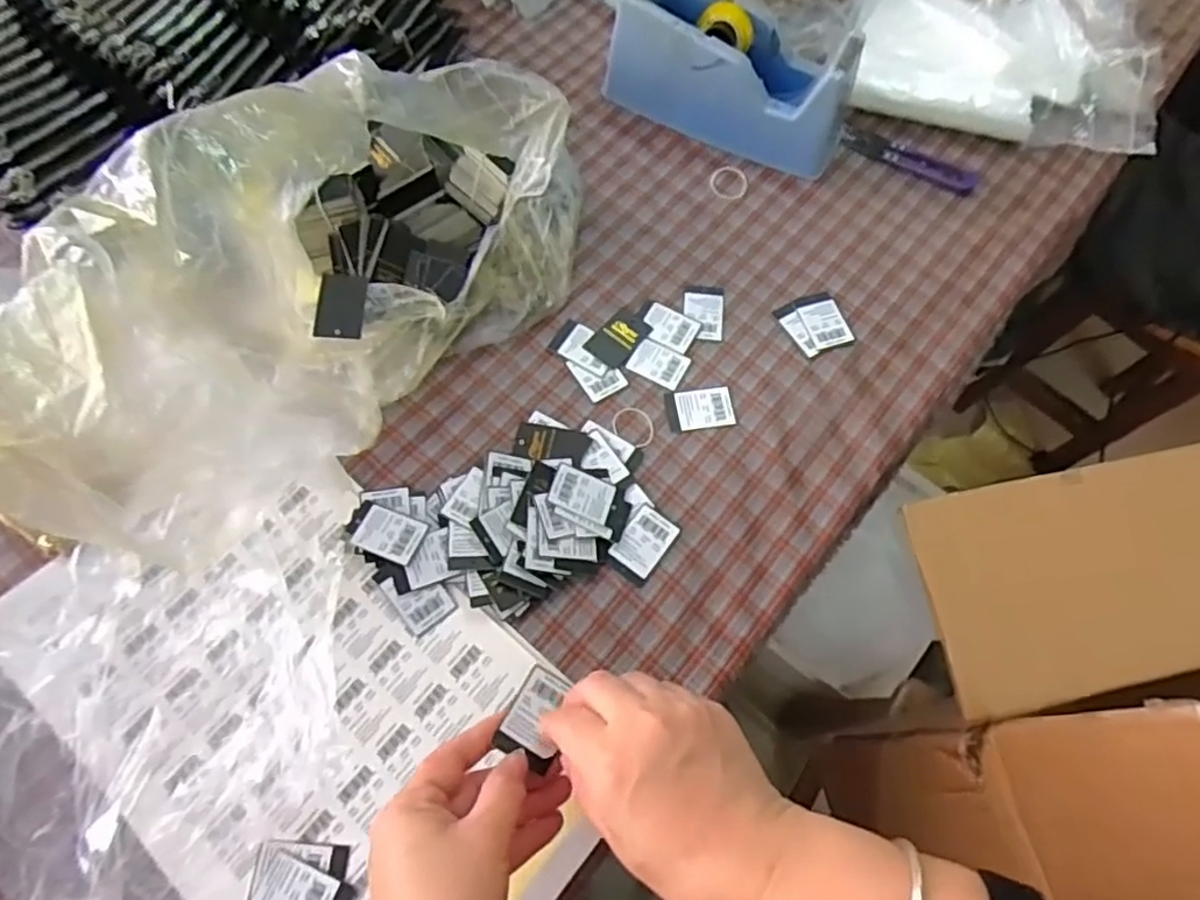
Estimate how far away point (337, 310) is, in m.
0.495
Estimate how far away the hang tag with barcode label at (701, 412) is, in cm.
52.0
